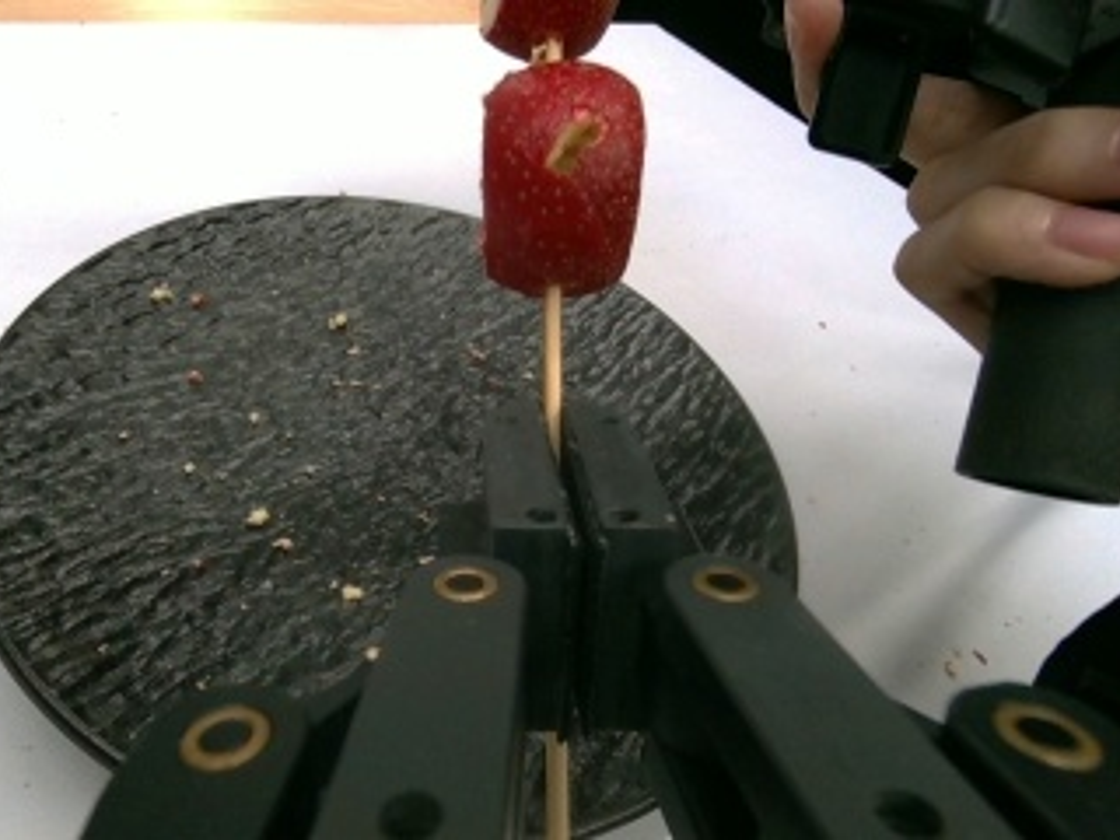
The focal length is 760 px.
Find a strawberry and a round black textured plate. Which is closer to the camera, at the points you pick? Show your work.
Strawberry: pixel (561, 110), depth: about 9.1 cm
Round black textured plate: pixel (264, 365), depth: about 21.5 cm
Depths: 9.1 < 21.5
Answer: strawberry
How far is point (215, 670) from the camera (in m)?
0.149
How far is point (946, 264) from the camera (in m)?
0.141
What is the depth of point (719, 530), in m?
0.204
